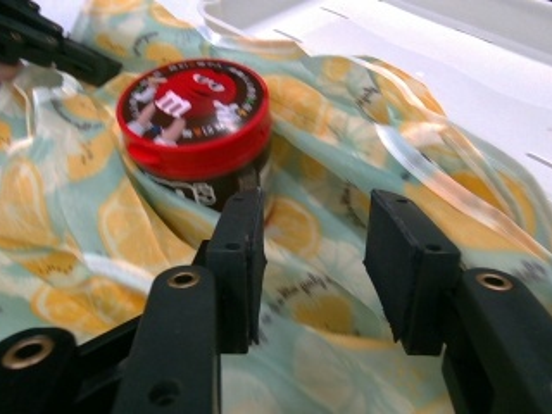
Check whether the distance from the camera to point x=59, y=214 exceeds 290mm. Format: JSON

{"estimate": false}

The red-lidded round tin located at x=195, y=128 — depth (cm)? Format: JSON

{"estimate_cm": 14.6}

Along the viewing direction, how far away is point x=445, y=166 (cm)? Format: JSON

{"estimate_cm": 15.0}

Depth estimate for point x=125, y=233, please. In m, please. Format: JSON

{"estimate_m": 0.165}

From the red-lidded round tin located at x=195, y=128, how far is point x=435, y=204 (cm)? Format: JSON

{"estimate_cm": 9.4}

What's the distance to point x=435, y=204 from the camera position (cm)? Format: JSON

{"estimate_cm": 13.4}

